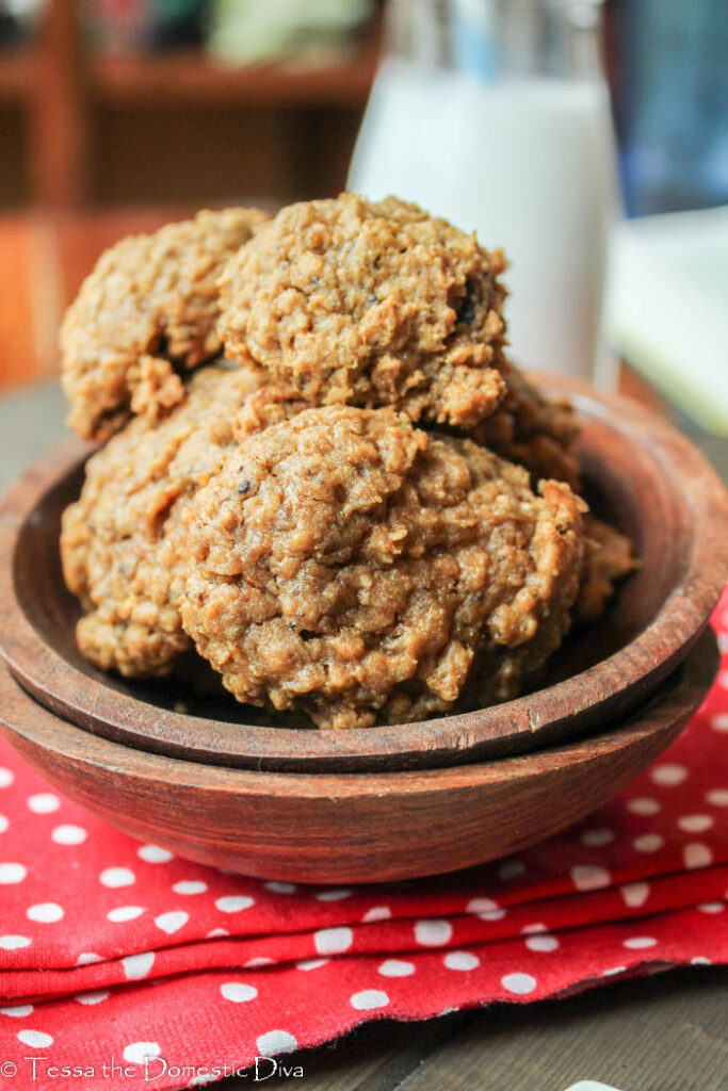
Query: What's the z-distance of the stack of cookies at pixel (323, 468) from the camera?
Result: The depth is 32.4 cm.
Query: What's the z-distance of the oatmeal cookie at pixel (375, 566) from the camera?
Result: The depth is 32.9 cm.
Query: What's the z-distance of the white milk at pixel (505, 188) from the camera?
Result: The depth is 55.8 cm.
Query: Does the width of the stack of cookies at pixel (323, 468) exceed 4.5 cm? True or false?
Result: true
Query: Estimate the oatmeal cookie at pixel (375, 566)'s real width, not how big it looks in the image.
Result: roughly 6.9 cm
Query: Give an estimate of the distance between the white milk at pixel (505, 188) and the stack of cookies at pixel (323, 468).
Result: Straight line: 25.8 cm.
